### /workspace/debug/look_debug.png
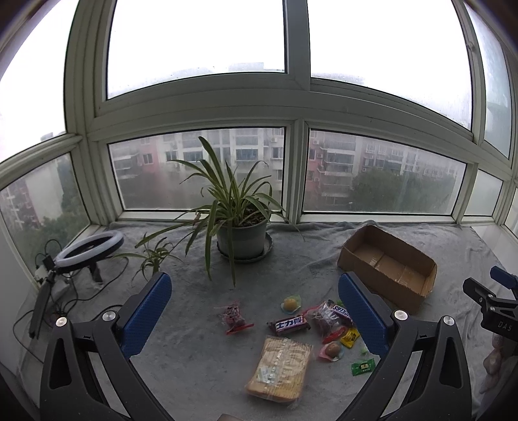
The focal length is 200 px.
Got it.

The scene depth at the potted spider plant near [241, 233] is 17.2 inches.
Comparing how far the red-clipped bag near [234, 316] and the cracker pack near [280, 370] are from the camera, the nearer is the cracker pack.
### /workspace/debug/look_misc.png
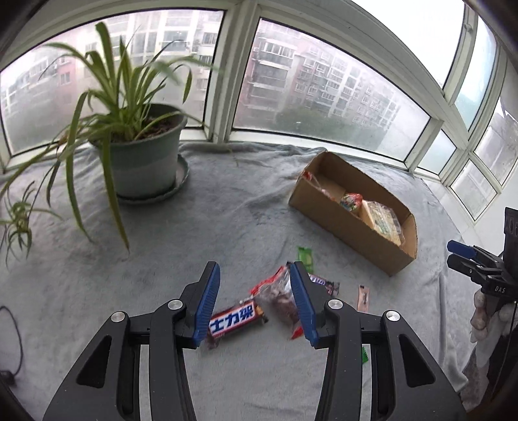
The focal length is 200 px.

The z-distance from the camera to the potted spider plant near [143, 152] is 8.0 inches.
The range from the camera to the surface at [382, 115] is 20.0 inches.
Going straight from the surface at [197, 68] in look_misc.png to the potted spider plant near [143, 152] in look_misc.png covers 9.6 inches.
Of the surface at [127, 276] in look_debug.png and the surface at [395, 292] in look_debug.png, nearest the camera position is the surface at [395, 292] in look_debug.png.
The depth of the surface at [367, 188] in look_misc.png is 15.5 inches.
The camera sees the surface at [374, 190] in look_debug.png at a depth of 24.0 inches.
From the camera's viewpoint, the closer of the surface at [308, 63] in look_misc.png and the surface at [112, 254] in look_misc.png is the surface at [112, 254] in look_misc.png.
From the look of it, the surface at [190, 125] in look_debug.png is 19.6 inches from the camera.
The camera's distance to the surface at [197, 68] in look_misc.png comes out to 12.1 inches.
